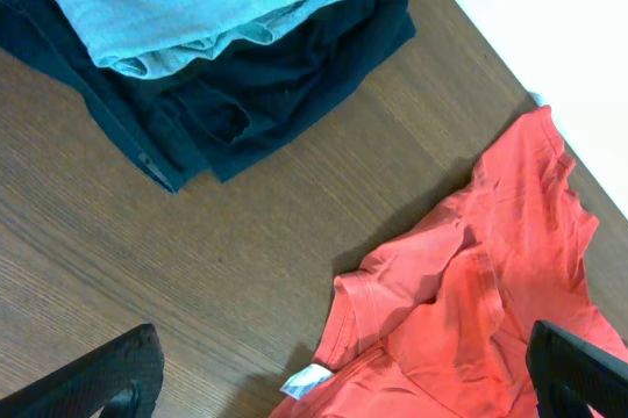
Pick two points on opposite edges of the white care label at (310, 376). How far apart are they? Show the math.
Actual size: about 3.6 cm
Opposite edges: (287, 393), (323, 367)
Apparent size = sqrt((323 - 287)^2 + (393 - 367)^2) = 44 px
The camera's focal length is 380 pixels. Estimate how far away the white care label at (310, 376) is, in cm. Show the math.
Depth = focal length * actual size / apparent size = 380 * 3.6 / 44 = 31.1 cm
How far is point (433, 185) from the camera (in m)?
0.378
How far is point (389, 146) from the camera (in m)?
0.358
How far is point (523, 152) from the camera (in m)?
0.422
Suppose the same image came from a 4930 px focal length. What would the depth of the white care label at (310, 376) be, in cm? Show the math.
Depth = focal length * actual size / apparent size = 4930 * 3.6 / 44 = 403.4 cm
